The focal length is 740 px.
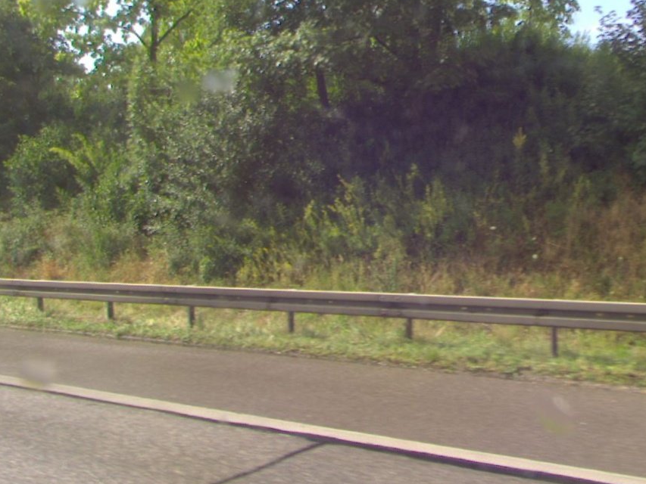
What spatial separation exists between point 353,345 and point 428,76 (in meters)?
8.18

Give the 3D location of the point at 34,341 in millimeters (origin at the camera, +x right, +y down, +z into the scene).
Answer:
(-4186, 1400, 11429)

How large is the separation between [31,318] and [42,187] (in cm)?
932

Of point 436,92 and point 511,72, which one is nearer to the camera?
point 436,92

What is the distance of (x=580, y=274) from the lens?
12123mm

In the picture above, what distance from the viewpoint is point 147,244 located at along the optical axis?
18.8 metres

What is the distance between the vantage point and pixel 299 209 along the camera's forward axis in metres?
16.0

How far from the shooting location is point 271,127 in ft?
53.5

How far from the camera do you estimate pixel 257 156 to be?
17.1m

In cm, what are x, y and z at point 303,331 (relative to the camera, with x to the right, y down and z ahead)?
(-26, 124, 1076)

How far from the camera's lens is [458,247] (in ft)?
44.5

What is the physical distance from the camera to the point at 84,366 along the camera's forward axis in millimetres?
9039

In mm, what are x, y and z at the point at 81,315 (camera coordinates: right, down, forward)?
(-4246, 1260, 13746)

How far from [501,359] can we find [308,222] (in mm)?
7653

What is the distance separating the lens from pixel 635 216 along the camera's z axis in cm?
1297

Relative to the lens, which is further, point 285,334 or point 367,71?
point 367,71

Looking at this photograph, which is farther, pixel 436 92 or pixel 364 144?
pixel 364 144

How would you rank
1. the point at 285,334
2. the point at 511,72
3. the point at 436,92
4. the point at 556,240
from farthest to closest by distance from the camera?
the point at 511,72, the point at 436,92, the point at 556,240, the point at 285,334

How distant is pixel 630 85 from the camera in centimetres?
1303

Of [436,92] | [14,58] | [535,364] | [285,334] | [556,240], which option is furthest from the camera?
[14,58]

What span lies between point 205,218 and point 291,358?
26.6ft

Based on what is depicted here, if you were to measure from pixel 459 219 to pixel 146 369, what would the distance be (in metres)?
7.06

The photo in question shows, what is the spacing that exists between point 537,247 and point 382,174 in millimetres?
4238
